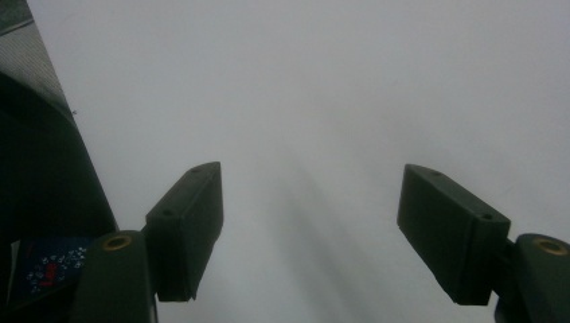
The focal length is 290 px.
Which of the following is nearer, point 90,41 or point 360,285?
point 360,285

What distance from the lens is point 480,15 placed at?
23.0 centimetres

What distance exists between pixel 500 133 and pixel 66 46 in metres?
0.319

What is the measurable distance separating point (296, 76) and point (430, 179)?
0.143 m

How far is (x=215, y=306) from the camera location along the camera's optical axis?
15.2 centimetres

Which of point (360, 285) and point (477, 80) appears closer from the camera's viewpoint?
point (360, 285)

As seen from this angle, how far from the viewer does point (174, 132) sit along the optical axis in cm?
19.2

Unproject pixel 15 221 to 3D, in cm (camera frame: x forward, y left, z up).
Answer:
(17.5, 16.2, -3.6)

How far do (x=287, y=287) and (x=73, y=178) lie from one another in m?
0.155

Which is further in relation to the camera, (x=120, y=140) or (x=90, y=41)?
(x=90, y=41)

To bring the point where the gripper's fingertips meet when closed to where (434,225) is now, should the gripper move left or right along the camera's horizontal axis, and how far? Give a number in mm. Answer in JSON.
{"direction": "right", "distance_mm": 34}

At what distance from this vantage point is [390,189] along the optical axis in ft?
0.574

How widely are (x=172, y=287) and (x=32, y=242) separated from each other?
173mm

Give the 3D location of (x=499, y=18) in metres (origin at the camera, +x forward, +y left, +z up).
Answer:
(0.228, -0.169, 0.113)

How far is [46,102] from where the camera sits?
21.7 centimetres

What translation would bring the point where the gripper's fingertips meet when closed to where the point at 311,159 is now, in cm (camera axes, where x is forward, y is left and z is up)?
(7.1, -0.8, 0.8)

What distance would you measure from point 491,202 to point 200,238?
0.562 feet

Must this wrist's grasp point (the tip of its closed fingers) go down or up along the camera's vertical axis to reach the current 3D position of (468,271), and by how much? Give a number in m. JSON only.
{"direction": "down", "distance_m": 0.020}

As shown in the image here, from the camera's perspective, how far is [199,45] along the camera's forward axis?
22.1 cm

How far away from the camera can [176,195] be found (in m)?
0.079

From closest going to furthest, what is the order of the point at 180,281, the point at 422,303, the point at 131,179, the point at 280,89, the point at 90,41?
the point at 180,281
the point at 422,303
the point at 131,179
the point at 280,89
the point at 90,41

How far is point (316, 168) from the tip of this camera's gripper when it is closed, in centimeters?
6.9

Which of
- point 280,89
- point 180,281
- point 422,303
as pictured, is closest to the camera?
point 180,281

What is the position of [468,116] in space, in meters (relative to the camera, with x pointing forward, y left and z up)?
(0.194, -0.123, 0.030)

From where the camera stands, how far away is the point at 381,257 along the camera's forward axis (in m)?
0.160

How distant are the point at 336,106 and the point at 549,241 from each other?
0.475 feet

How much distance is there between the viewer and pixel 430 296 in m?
0.152
